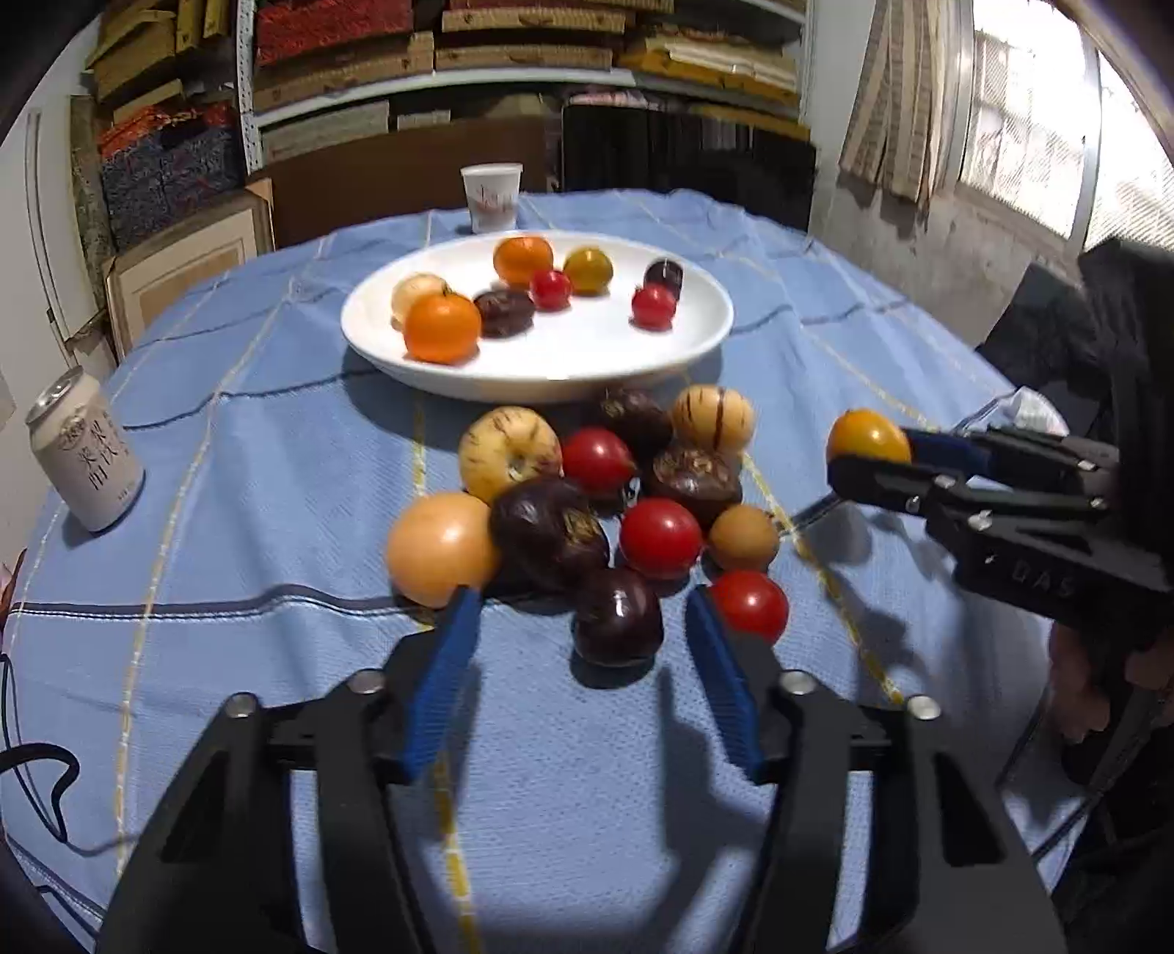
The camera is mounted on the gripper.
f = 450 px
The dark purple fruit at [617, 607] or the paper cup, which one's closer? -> The dark purple fruit.
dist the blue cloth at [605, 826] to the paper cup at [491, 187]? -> Roughly 0.550 m in a straight line.
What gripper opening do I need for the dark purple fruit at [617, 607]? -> 0.027 m, roughly.
